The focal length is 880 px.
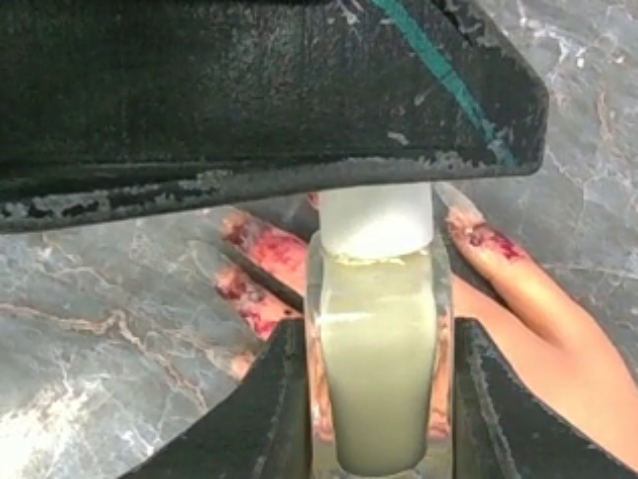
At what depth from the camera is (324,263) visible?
0.12m

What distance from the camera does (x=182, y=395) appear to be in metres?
0.30

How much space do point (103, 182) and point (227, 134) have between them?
0.01m

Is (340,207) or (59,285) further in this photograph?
(59,285)

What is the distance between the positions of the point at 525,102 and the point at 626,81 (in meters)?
0.23

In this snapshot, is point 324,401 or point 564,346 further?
point 564,346

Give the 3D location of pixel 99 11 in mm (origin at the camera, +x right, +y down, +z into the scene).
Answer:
(-22, -24, 92)

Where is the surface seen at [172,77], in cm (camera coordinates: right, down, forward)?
(-1.6, -1.8, 9.7)

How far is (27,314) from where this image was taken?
12.08 inches

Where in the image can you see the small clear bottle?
[378,407]

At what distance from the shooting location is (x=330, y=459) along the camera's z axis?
12.2cm

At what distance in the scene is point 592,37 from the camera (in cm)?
32.8

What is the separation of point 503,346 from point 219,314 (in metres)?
0.10

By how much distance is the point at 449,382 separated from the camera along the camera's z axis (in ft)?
0.39

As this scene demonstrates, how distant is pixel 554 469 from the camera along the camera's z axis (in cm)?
8.3

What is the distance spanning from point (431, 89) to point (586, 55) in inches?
9.56

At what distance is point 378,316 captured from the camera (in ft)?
0.37

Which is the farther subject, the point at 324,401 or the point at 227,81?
the point at 324,401
